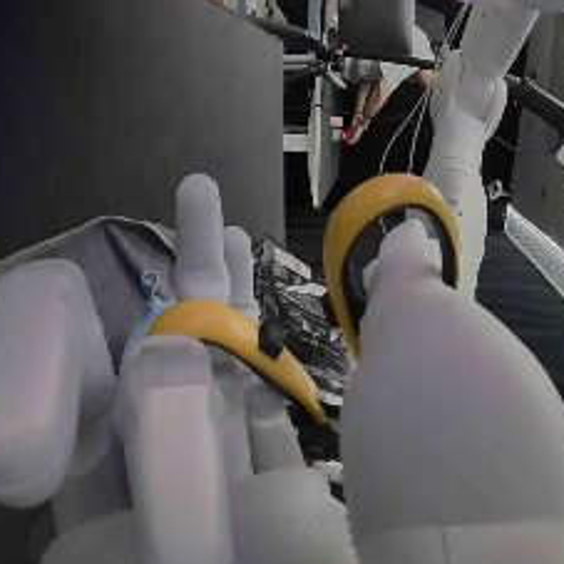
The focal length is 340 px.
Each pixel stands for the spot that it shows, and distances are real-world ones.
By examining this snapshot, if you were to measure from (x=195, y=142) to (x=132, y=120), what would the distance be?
0.120 meters

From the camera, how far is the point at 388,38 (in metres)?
1.188

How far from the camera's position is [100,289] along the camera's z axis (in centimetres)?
28.2

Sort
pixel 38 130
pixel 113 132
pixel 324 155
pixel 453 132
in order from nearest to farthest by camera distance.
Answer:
pixel 38 130, pixel 113 132, pixel 453 132, pixel 324 155

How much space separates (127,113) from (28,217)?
5.33 inches

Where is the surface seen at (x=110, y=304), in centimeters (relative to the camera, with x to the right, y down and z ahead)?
(-16.2, 1.5, 29.4)

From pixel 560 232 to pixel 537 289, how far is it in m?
0.370

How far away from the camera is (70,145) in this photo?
24.1 centimetres

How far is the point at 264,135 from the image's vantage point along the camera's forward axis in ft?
2.194

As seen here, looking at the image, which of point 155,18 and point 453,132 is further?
point 453,132

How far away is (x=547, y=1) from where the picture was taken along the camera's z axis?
0.178 m

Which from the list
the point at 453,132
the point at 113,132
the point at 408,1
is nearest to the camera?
the point at 113,132

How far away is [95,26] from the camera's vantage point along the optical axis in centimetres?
24.3

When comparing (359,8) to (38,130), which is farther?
(359,8)

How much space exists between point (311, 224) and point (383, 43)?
161.4cm

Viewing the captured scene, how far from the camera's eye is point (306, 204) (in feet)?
10.020

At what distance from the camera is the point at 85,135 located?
255mm

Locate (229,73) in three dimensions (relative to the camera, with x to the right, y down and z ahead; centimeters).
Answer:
(-8.5, -26.4, 49.2)

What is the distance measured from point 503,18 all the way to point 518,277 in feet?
6.840

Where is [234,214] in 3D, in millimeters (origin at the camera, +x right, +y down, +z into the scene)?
(-81, -92, 569)

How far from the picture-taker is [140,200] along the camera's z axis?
334mm

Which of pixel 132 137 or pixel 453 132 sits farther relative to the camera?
pixel 453 132

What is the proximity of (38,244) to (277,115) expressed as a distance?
0.613 m
